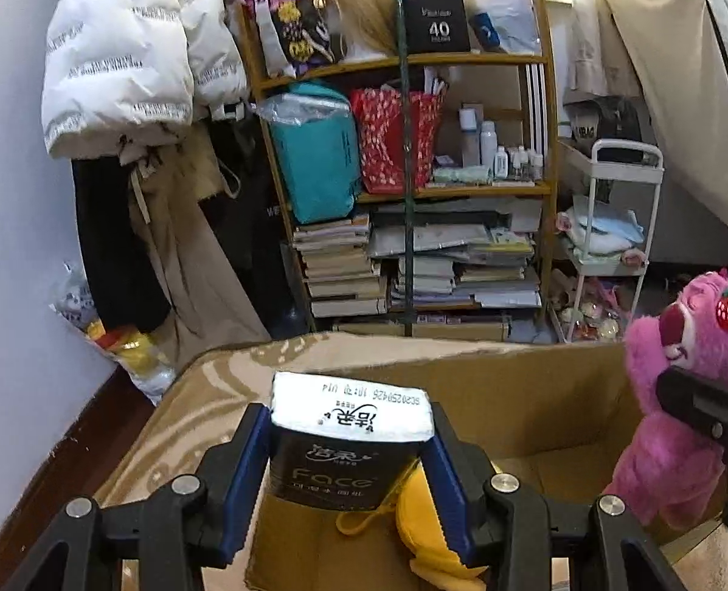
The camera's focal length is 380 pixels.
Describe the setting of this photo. It looks like a lived-in room, with a crowded shelf against the back, clothes hanging on the left and a white cart on the right.
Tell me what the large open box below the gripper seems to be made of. It seems to be made of brown cardboard.
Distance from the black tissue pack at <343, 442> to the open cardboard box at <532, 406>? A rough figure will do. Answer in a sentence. Between the open cardboard box at <532, 406> and the black tissue pack at <343, 442>, the distance is 19 cm.
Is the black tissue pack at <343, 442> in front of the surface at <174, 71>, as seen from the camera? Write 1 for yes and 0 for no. 1
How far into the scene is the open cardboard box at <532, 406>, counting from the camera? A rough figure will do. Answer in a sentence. The range from the camera to the open cardboard box at <532, 406> is 24 cm.
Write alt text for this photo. A black and blue gripper holds a black and white tissue pack over an open box containing a yellow item, while another gripper holds a pink plush toy at the right.
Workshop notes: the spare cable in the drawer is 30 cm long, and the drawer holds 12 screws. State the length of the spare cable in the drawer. The spare cable in the drawer is 30 cm long.
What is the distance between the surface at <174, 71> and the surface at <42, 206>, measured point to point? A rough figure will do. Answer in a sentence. The surface at <42, 206> lies at a distance from the surface at <174, 71> of about 59 cm.
